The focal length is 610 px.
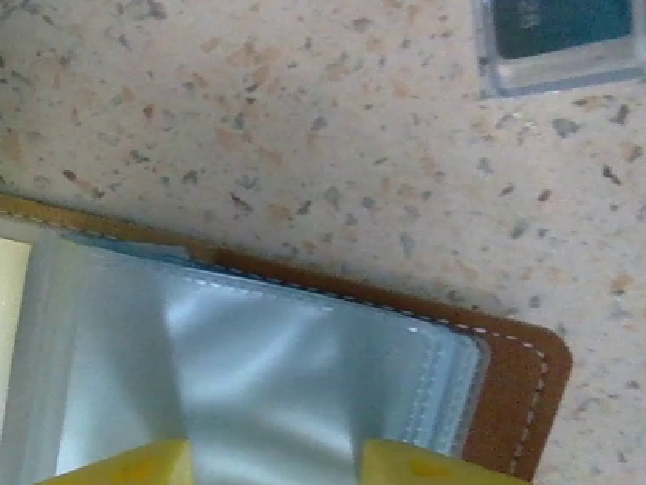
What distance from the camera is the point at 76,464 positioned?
0.091m

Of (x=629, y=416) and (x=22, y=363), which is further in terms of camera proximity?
(x=629, y=416)

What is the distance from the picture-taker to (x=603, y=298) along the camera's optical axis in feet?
0.367

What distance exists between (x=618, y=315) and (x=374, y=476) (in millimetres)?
57

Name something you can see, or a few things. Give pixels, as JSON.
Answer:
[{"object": "clear tray", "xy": [561, 58]}]

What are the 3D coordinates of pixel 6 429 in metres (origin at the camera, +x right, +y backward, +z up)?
(-0.051, -0.093, -0.030)

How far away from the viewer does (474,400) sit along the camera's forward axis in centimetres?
10.7

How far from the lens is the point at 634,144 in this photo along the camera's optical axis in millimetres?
108

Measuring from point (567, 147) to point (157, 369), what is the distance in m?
0.077

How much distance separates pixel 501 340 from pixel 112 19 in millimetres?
84

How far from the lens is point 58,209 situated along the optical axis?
0.093m

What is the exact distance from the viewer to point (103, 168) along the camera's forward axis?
0.095 meters

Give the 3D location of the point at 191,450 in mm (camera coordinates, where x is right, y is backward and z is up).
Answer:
(-21, -95, -33)

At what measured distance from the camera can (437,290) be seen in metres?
0.107

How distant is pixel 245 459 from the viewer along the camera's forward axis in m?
0.097

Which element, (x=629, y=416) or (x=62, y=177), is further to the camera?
(x=629, y=416)

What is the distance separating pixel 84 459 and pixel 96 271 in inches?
1.16
